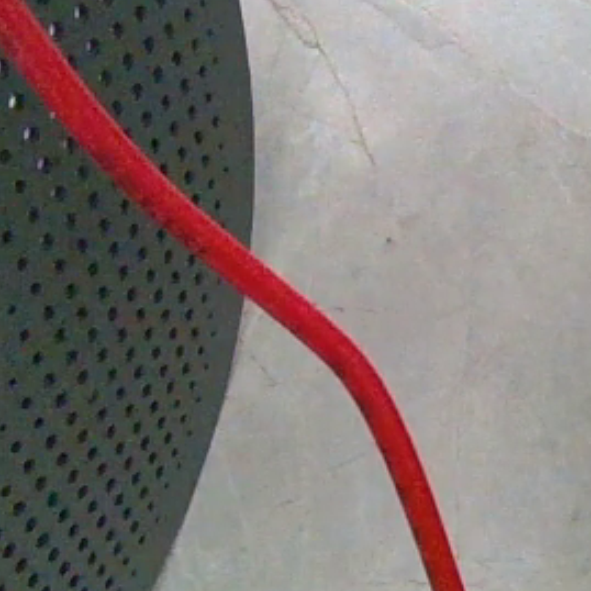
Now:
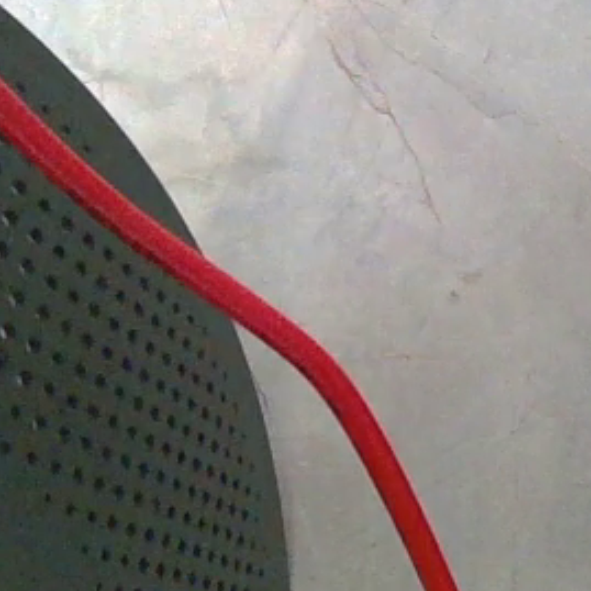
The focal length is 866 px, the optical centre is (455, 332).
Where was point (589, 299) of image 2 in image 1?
[535, 242]
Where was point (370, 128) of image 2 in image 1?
[297, 63]
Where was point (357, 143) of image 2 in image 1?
[283, 80]
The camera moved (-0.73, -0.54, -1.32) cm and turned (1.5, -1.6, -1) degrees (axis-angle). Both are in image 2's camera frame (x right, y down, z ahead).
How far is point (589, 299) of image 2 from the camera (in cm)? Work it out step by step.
Match in image 1: (535, 242)
Lens distortion: small
With the camera's turn undone = (535, 242) rotated by (-1.5, 1.6, 1) degrees = (561, 266)
Parallax in y = 266 - 299 = -33 px
Pixels from centre = 266 - 332 = -66 px
Depth = (focal length * move down - pixels from centre * move ahead) / parallax = (866 * (-0.54) - (-66) * (-1.32)) / (-33) = (-467.64 - 87.12) / (-33) = -554.76 / (-33) = 16.8 cm
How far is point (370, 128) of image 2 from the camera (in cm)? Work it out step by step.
Match in image 1: (297, 63)
Lens distortion: small
With the camera's turn undone = (297, 63) rotated by (-1.5, 1.6, 1) degrees = (327, 86)
Parallax in x = 327 - 370 = -43 px
Pixels from centre = 327 - 455 = -128 px
Depth = (focal length * move right - pixels from centre * move ahead) / parallax = (866 * (-0.73) - (-128) * (-1.32)) / (-43) = (-632.18 - 168.96) / (-43) = -801.14 / (-43) = 18.6 cm
